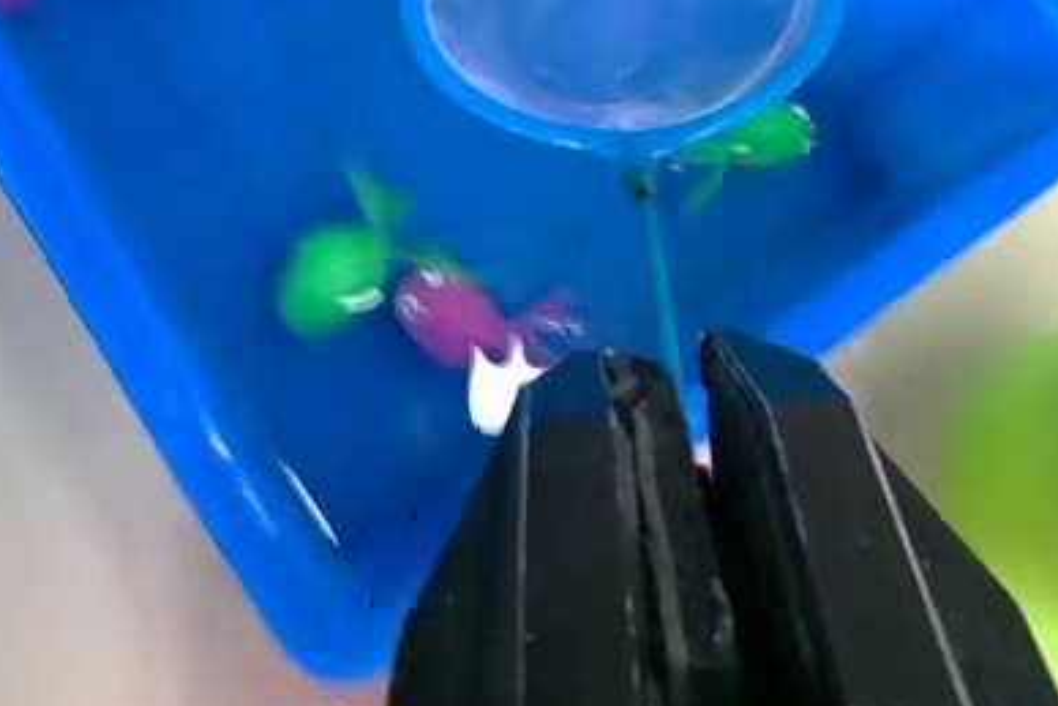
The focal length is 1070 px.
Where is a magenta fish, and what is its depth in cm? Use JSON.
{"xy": [456, 323], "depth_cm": 21.3}
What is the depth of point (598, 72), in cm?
18.3
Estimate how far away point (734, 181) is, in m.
0.25
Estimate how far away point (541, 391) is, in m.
0.08
